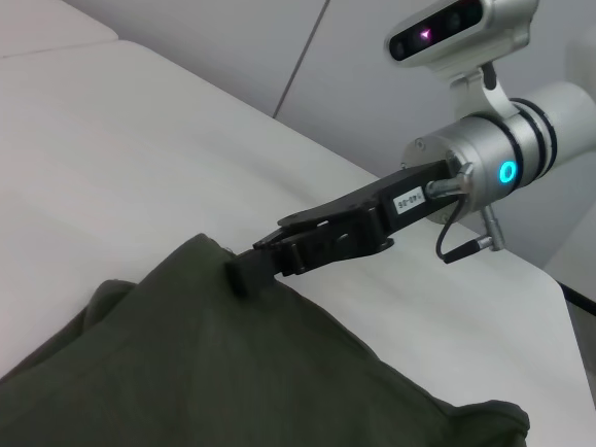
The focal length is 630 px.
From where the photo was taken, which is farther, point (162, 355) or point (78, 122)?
point (78, 122)

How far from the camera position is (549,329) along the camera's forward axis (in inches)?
23.72

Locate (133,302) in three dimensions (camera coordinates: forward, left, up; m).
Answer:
(0.301, 0.079, -0.038)

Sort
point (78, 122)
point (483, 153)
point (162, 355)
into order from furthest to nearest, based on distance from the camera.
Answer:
point (78, 122) → point (483, 153) → point (162, 355)

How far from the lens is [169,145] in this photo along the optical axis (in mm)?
569

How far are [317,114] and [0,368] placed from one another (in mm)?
561

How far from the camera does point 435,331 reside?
50.0 centimetres

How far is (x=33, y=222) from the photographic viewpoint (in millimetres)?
388

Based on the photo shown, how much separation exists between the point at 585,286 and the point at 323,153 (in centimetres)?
244.3

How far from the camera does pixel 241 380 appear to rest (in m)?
0.297

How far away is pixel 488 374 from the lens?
48.0 centimetres

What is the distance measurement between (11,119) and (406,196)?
312mm

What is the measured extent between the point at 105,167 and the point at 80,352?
0.816 ft

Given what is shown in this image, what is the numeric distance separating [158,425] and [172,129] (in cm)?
39.8

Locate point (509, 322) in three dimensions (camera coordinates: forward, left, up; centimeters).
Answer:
(57.4, -19.2, -9.1)

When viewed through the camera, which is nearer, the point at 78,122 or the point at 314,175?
the point at 78,122

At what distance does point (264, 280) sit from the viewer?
0.357 meters

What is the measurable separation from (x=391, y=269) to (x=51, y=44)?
0.413m

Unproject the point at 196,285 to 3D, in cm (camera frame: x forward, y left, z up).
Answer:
(33.1, 5.4, -3.3)

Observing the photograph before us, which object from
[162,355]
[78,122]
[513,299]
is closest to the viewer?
[162,355]

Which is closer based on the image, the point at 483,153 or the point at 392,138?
the point at 483,153

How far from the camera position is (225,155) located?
60.8cm

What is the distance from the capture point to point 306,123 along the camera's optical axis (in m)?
0.793
